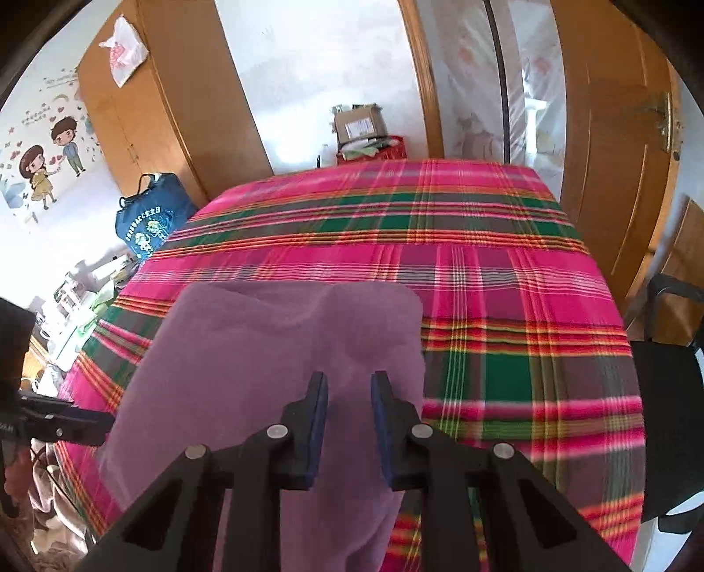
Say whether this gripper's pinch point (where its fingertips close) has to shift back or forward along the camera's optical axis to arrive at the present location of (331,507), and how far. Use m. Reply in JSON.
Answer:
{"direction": "back", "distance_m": 0.037}

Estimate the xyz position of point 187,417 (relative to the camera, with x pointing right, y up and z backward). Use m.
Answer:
(-0.093, -0.062, -0.124)

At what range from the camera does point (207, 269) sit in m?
0.342

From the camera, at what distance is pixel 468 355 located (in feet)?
0.568

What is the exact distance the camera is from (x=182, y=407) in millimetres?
128

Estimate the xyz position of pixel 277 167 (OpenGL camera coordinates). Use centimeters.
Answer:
(-45.4, 86.9, -147.5)

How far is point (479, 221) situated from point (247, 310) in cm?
26.6

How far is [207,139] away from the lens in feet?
3.239

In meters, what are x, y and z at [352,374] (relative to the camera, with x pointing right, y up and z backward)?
(0.001, -0.033, -0.132)

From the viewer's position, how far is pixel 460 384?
0.160 m

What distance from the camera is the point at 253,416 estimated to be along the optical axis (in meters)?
0.123

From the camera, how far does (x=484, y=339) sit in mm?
178

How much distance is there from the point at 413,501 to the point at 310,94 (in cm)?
155.0

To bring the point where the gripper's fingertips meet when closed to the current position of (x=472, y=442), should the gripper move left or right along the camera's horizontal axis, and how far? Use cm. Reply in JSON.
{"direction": "right", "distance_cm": 6.9}

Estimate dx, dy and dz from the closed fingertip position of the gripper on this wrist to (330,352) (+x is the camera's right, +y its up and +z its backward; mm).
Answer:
(-12, 13, -13)

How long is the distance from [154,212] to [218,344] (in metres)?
0.876

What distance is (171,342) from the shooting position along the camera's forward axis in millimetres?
159

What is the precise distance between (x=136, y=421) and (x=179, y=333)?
0.071m

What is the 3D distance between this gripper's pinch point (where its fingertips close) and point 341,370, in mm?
9

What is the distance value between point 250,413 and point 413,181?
0.405 m

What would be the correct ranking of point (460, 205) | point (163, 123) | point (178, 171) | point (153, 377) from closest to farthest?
1. point (153, 377)
2. point (460, 205)
3. point (163, 123)
4. point (178, 171)

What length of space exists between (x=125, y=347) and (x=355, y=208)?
0.379m

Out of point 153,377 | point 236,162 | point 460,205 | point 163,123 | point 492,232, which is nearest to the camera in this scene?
point 153,377

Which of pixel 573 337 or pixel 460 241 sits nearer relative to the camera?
pixel 573 337

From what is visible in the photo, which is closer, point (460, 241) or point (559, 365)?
point (559, 365)

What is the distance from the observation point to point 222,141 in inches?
42.43

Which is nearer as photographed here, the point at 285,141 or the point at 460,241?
the point at 460,241
